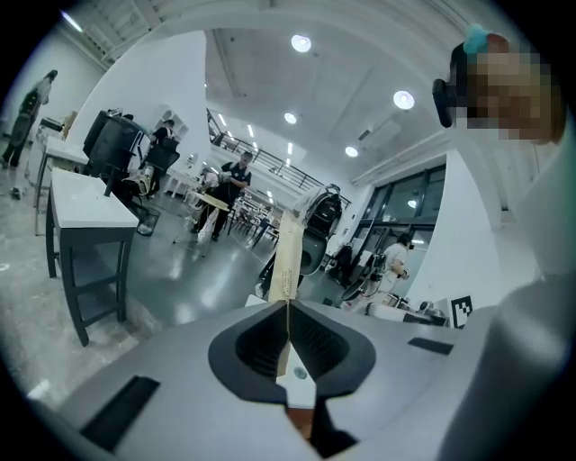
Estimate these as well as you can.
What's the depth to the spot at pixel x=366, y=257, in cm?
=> Approximately 392.5 cm.
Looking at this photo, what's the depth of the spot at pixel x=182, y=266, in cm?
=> Approximately 118.8 cm.
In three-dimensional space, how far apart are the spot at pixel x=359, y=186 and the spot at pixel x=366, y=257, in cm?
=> Approximately 404.6 cm.
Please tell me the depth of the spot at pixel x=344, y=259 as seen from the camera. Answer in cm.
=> Approximately 447.9 cm.
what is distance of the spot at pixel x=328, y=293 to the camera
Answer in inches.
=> Approximately 113.6 in.
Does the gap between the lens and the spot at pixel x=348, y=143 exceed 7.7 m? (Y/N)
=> N.
